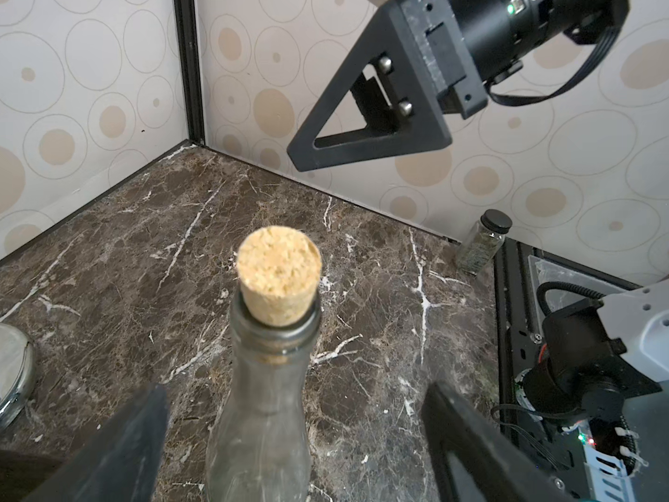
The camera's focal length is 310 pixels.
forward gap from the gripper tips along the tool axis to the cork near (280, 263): 6 millimetres
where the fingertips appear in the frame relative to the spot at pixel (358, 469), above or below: above
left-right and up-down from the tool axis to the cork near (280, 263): left 4 millimetres / up 42 millimetres
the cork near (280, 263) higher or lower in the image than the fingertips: higher
